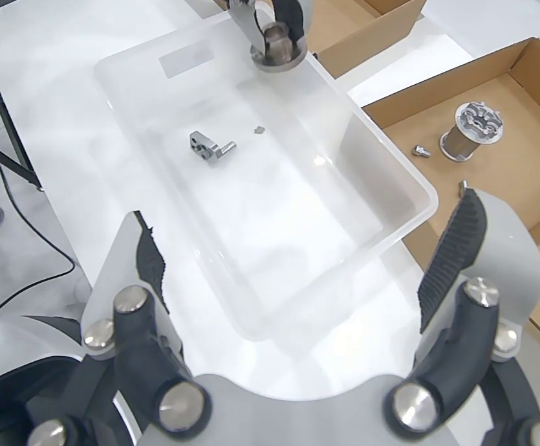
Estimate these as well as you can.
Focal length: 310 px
In this image, the depth of the splined hub near x=471, y=133 is roughly 12.3 inches.
The range from the camera to the pin near x=227, y=149 is 14.5 inches.
Relative to the camera, pixel x=72, y=291 sits at a depth of 38.7 inches.
Comparing how far pixel x=457, y=97 and pixel x=29, y=419 are from the camera, the farther is pixel x=29, y=419.
The estimated depth of pixel x=325, y=114 from the camera is 12.9 inches.
From where the picture was taken, pixel x=193, y=44 is about 13.1 inches away.
The direct distance between the splined hub near x=471, y=133 and the pin near x=227, y=149 works out to 11.1 inches.
